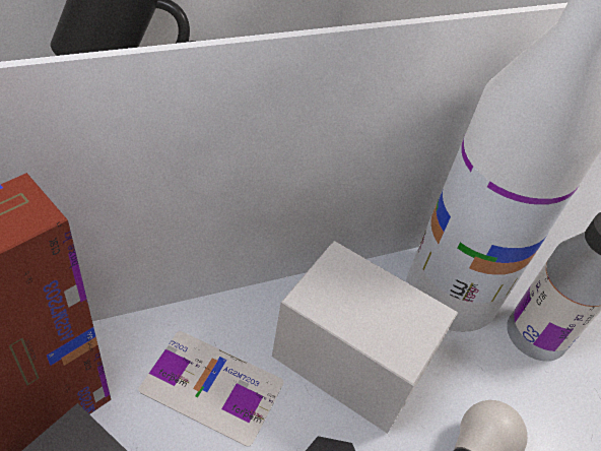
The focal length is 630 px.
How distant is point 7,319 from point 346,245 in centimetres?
26.9

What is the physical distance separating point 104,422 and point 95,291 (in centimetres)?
8.7

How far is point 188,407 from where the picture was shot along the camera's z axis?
0.421m

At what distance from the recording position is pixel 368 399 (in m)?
0.413

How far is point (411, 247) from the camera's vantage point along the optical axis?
53.6 cm

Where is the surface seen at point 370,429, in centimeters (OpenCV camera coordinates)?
(4.7, 13.8, 42.7)

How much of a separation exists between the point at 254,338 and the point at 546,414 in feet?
0.706

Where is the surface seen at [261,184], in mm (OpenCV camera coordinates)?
(-25, -27, 409)

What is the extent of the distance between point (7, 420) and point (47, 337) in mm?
62

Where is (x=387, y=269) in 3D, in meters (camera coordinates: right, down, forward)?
(0.071, 0.036, 0.519)

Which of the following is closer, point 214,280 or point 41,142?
point 41,142

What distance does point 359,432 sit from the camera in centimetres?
42.5

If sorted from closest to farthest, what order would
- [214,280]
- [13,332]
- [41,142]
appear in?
[13,332] → [41,142] → [214,280]

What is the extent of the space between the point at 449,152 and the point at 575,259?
4.38 inches

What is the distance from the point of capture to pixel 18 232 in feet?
0.898

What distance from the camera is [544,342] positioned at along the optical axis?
1.518ft

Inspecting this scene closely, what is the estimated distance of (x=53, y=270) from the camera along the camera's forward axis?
0.972 ft

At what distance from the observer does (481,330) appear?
0.491 m

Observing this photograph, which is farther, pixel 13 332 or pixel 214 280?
pixel 214 280

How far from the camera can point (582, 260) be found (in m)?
0.411

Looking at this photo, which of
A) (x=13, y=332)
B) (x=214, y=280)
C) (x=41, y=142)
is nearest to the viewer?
(x=13, y=332)

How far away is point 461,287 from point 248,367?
161 millimetres
